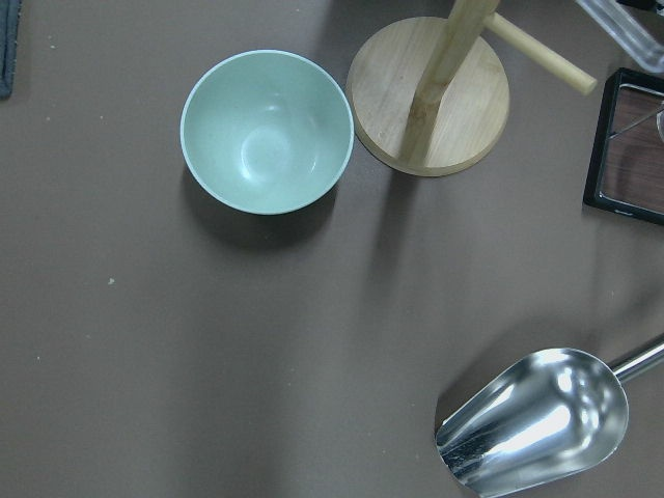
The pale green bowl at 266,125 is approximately 0.133 m in width.
